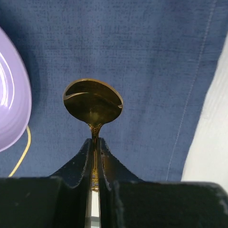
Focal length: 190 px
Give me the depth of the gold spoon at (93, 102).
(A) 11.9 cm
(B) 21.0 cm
A
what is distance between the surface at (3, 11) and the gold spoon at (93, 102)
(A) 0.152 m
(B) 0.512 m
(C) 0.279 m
A
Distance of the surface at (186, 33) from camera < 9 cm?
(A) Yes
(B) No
B
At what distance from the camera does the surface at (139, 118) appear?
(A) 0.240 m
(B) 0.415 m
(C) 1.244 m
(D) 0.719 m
A
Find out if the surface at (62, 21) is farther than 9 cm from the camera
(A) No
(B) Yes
B
